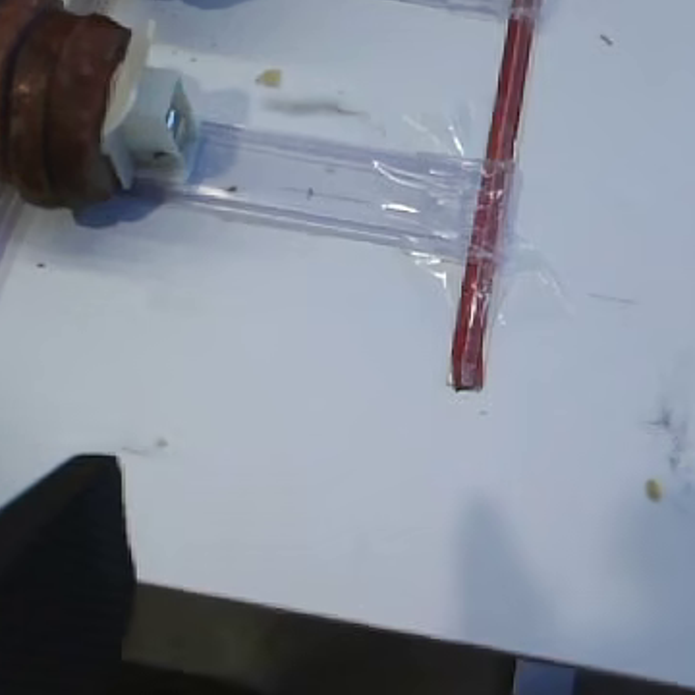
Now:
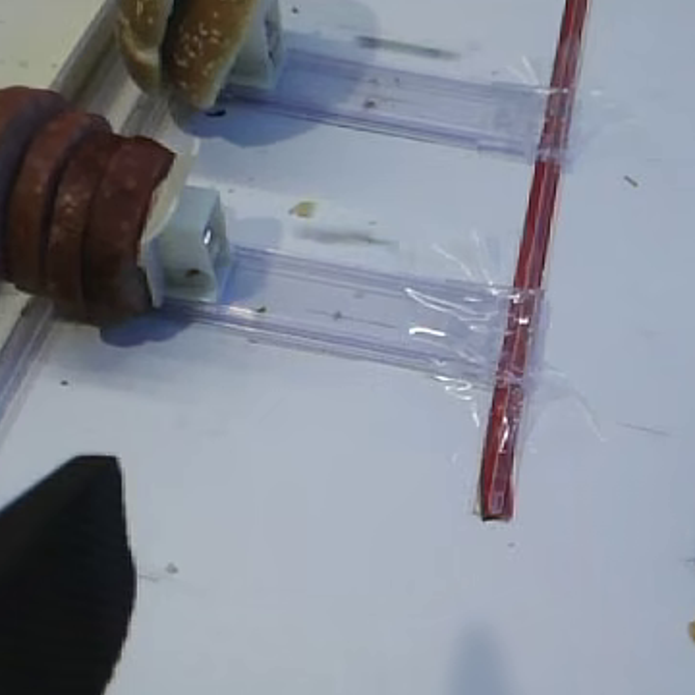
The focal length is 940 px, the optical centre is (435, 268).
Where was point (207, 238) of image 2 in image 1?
[171, 120]
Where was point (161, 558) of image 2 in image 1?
[149, 434]
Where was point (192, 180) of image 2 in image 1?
[151, 58]
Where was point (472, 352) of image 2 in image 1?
[444, 227]
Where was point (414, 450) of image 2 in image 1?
[388, 326]
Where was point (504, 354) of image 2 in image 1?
[476, 229]
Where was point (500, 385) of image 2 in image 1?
[472, 260]
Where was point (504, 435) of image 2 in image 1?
[476, 309]
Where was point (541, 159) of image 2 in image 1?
[514, 18]
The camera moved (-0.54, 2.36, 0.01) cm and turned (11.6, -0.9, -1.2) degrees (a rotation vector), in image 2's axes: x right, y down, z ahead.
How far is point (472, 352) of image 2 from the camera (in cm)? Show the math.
Same point in image 1: (444, 227)
Lens distortion: small
Corrected for the turn = (444, 227) rotated by (-11.6, 0.9, 1.2) degrees = (458, 419)
Shift in y = 419 - 352 = 67 px
Pixels from centre = 419 - 268 = 151 px
Depth = (focal length · move down - pixels from centre · move ahead) / shift = (940 · 2.36 - 151 · 0.01) / 67 = (2218.4 - 1.51) / 67 = 2216.89 / 67 = 33.1 cm
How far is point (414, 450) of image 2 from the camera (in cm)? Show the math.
Same point in image 1: (388, 326)
Lens distortion: small
Corrected for the turn = (388, 326) rotated by (-11.6, 0.9, 1.2) degrees = (398, 521)
Shift in y = 521 - 450 = 71 px
Pixels from centre = 521 - 268 = 253 px
Depth = (focal length · move down - pixels from centre · move ahead) / shift = (940 · 2.36 - 253 · 0.01) / 71 = (2218.4 - 2.53) / 71 = 2215.87 / 71 = 31.2 cm
